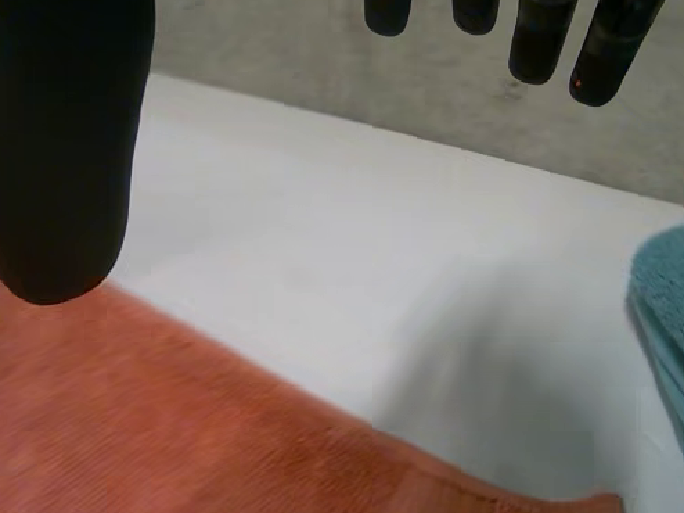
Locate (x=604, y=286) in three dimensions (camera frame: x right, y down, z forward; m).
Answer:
(0.161, 0.018, 0.328)

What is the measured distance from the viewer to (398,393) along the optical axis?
22.4 cm

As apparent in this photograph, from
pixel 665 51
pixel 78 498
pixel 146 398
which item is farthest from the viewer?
pixel 665 51

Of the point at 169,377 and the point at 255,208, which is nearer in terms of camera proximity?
the point at 169,377

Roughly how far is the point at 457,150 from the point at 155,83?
396mm

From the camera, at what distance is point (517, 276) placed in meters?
0.326

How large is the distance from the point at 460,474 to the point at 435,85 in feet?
1.547

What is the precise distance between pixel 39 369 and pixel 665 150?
52.3cm

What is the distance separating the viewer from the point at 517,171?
1.754ft

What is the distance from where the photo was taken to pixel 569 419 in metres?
0.219

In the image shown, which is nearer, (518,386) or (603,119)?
(518,386)

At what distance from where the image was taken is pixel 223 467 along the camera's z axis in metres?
0.183

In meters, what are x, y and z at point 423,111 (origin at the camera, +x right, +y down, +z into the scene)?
(0.090, -0.161, 0.596)

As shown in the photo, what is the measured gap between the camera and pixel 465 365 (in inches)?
9.62

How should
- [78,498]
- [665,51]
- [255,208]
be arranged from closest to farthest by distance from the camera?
1. [78,498]
2. [255,208]
3. [665,51]

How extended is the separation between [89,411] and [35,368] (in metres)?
0.034

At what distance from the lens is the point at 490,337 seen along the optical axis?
26.5 centimetres

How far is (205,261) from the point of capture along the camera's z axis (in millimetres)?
302

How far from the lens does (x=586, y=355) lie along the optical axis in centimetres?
25.9

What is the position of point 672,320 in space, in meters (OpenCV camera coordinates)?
(0.137, 0.027, 0.220)

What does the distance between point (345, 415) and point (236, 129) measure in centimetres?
39.7

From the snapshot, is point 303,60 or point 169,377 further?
point 303,60

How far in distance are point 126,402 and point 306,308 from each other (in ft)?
0.313
